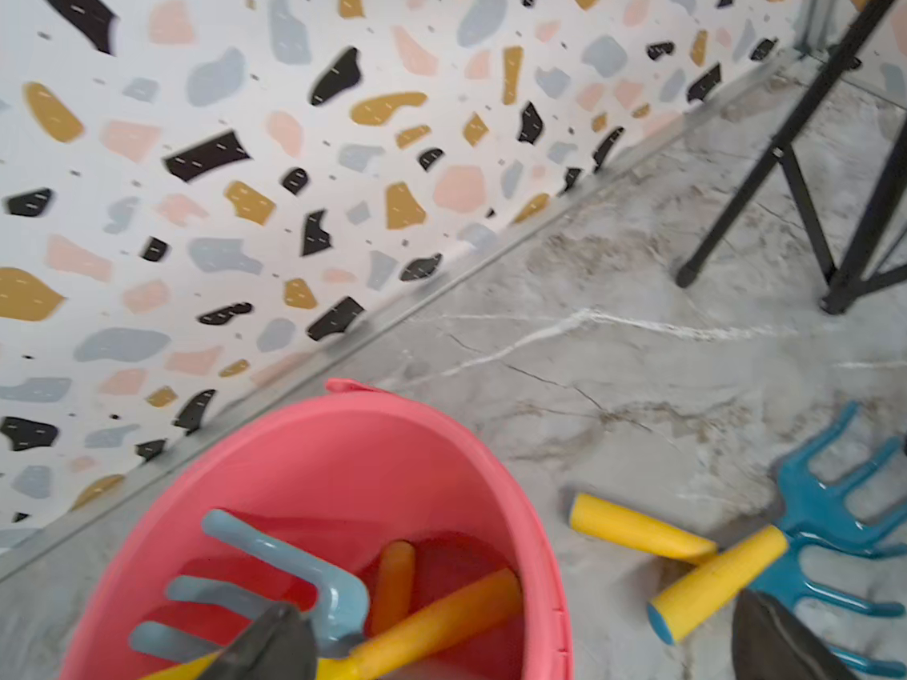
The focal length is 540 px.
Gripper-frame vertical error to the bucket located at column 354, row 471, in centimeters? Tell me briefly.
Shift 12.1 cm down.
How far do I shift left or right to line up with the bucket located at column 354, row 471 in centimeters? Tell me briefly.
About 9.6 cm left, I think.
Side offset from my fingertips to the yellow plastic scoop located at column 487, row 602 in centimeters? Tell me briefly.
Probably 2.1 cm left.
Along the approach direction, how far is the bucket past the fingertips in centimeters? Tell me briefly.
Around 17.3 cm to go.
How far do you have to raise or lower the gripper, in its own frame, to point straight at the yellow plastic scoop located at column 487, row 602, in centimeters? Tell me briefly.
You'd move 19.2 cm down.
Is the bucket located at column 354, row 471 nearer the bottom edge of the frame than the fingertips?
No.
